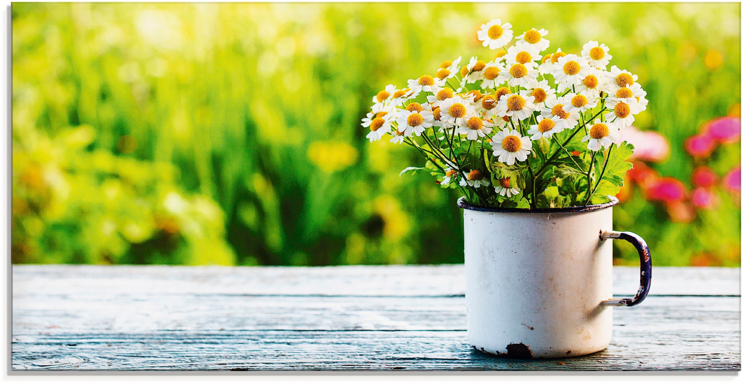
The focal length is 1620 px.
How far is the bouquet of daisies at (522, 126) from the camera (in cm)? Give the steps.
Edges: (370, 108), (647, 106)
Real size ~ 14.3 cm
Size in pixels = sqrt((647 - 370)**2 + (108 - 106)**2) = 277 px
Depth = focal length * real size / size in pixels = 1620 * 14.3 / 277 = 83.6 cm
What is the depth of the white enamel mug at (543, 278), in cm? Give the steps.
Edges: (465, 278), (651, 278)
Real size ~ 9.9 cm
Size in pixels = 651 - 465 = 186 px
Depth = focal length * real size / size in pixels = 1620 * 9.9 / 186 = 86.2 cm
